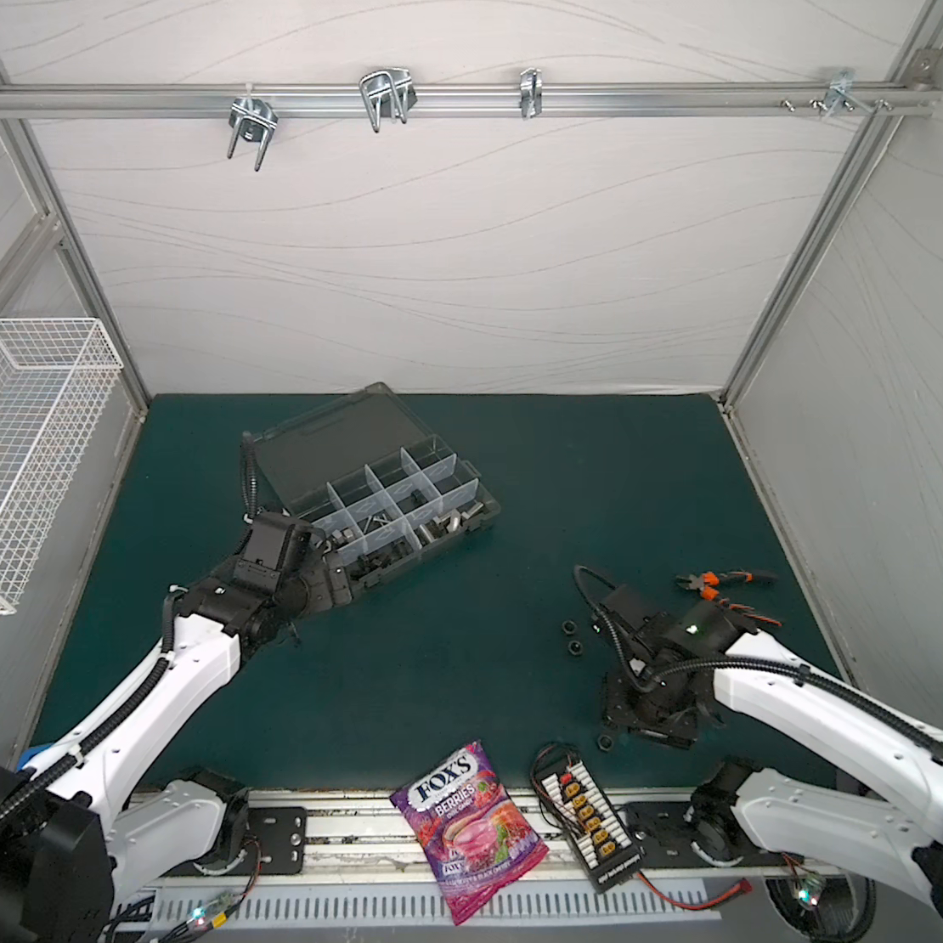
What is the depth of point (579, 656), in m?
0.903
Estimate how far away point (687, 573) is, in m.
0.983
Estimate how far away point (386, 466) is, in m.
1.096
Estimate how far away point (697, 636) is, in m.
0.582
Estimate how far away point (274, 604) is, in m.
0.635
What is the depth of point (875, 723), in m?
0.475
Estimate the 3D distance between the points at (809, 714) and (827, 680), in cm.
3.7
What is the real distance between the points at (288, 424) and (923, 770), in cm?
100.3
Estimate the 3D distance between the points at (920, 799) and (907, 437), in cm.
57.5
